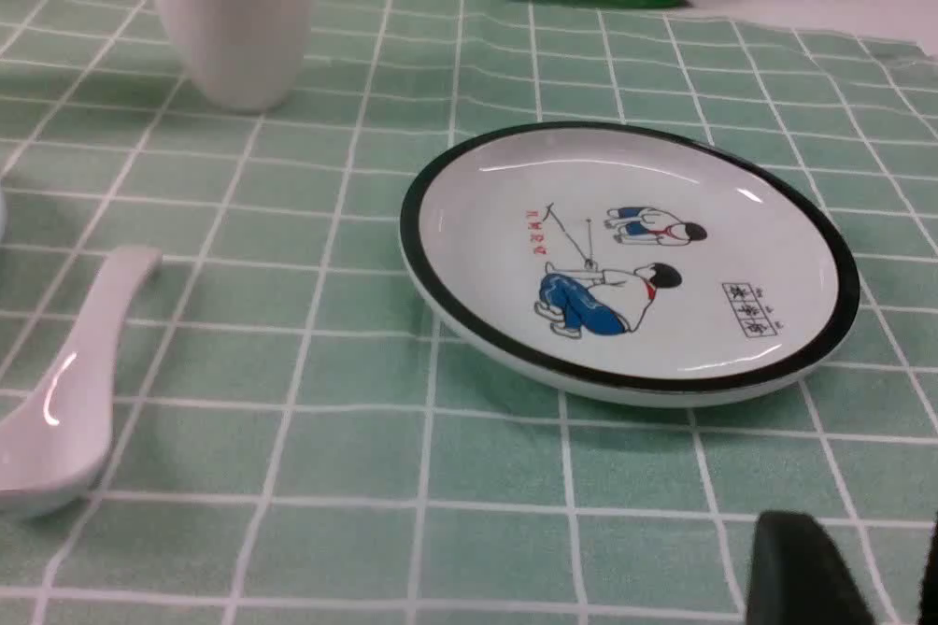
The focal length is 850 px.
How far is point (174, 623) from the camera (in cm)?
23.3
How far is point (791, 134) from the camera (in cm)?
49.6
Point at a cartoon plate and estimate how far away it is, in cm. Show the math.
Pixel: (630, 262)
Edge pixels: (399, 223), (857, 307)
Size in the image = sqrt((857 - 399)**2 + (307 - 223)**2) = 466 px
True size ~ 19.0 cm
Distance = focal length * true size / size in the image = 850 * 19.0 / 466 = 34.7 cm
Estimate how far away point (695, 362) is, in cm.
33.3
